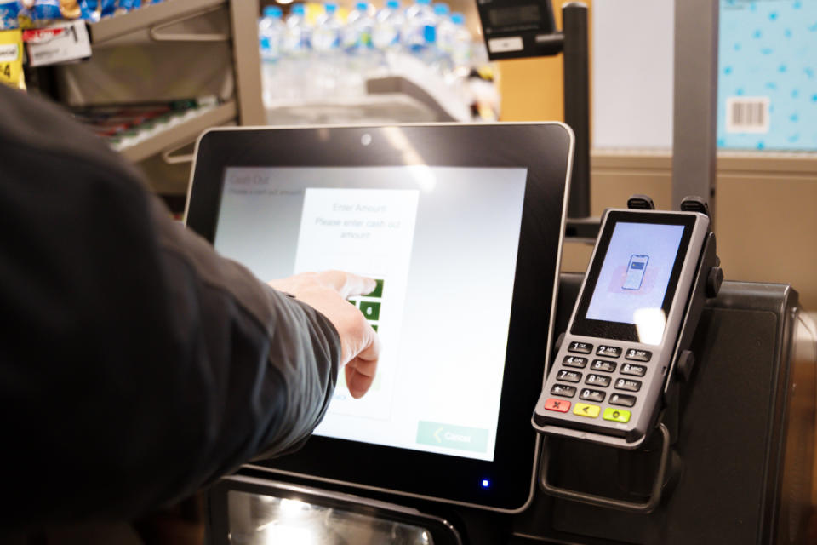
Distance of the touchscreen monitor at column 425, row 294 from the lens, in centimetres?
102.3 centimetres
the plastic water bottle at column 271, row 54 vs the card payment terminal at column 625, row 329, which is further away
The plastic water bottle
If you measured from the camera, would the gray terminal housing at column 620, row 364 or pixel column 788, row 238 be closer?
The gray terminal housing at column 620, row 364
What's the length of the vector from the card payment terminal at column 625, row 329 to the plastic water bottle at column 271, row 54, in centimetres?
196.0 centimetres
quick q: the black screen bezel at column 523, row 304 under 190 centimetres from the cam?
Yes
